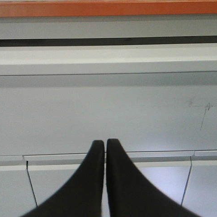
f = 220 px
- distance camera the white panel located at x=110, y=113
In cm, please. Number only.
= 41.7
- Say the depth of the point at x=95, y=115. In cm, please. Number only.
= 41.9
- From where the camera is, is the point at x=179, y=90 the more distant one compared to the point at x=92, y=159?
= yes
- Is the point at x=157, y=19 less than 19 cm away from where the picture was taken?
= no
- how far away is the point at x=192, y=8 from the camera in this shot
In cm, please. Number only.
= 35.3
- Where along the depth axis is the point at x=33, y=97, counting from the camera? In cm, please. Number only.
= 39.3
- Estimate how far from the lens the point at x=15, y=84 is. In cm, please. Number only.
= 37.7
